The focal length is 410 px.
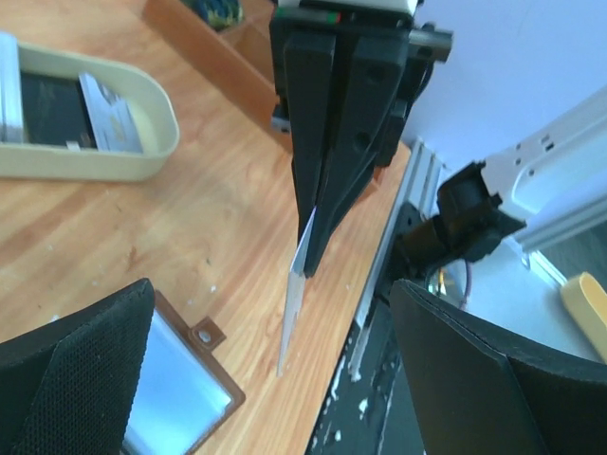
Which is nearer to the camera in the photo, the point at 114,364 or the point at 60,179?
the point at 114,364

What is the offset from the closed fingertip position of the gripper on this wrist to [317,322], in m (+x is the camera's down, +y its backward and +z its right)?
(0.073, -0.253, 0.024)

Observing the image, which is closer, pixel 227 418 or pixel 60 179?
pixel 227 418

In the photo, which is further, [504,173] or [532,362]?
[504,173]

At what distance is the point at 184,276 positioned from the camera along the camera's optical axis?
33.7 centimetres

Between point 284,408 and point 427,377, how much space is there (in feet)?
0.83

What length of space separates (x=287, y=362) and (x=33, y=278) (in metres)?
0.21

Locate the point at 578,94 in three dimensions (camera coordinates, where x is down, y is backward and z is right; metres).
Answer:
(-0.208, -0.668, 0.428)

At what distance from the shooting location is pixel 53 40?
0.38 meters

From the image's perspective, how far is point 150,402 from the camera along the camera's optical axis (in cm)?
25.7

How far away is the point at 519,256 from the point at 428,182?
0.787ft

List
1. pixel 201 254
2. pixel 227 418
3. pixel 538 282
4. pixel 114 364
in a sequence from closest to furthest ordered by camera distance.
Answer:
pixel 114 364 < pixel 227 418 < pixel 201 254 < pixel 538 282

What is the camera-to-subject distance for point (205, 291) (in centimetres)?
34.3

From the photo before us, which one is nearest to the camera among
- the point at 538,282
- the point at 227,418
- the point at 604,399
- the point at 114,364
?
the point at 604,399

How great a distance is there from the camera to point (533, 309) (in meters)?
0.71

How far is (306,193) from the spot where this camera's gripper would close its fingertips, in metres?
0.08

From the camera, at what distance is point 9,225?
27.2 centimetres

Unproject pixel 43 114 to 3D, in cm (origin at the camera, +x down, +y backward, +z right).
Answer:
(-8.7, -29.9, -20.0)

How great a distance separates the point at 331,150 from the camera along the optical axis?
205 millimetres

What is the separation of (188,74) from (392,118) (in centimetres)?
33.4

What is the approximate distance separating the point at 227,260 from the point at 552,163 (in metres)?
0.31

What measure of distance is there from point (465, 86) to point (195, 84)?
47.3 centimetres

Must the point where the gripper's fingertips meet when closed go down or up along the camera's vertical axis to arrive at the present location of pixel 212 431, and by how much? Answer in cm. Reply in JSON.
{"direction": "down", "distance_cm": 12.0}

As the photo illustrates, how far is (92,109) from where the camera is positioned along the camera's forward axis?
322 millimetres

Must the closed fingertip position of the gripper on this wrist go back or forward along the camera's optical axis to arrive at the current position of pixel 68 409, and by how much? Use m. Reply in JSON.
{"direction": "back", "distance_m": 0.067}

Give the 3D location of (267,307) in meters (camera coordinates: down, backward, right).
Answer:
(0.074, -0.374, -0.033)

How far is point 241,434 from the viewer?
11.85 inches
